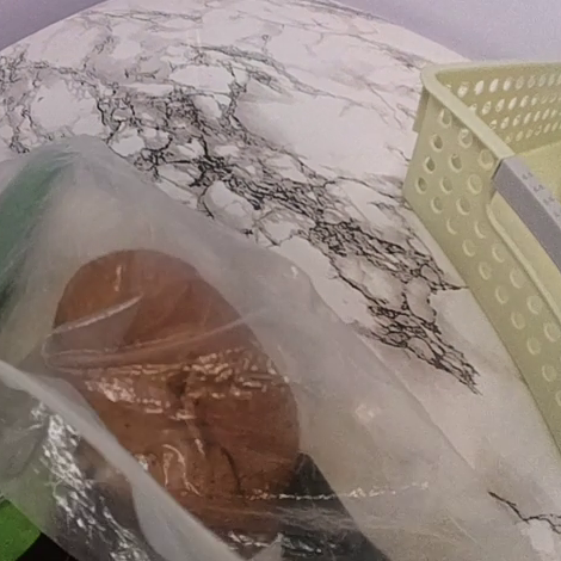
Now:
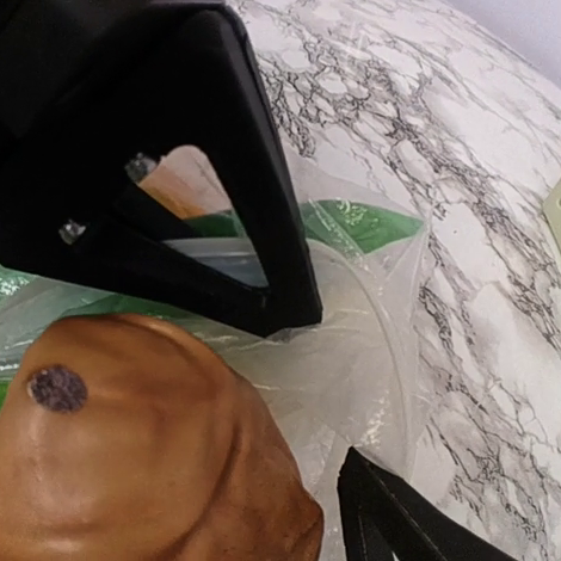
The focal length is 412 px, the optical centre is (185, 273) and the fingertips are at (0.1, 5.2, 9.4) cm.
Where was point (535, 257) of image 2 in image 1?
[403, 264]
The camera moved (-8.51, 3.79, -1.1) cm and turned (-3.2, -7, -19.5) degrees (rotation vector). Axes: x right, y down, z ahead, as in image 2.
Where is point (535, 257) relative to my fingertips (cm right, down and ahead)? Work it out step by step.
Match in image 1: (403, 264)
Lens distortion: too large to triangulate
Depth by eye ≈ 19.3 cm
Right of the camera ≈ 22.0 cm
Down from the camera ≈ -1.0 cm
Offset = (right, down, depth) − fingertips = (22.0, -1.0, 19.3) − (0.1, 5.2, 9.4) = (21.9, -6.2, 9.9) cm
Is that point where the fingertips would close? no
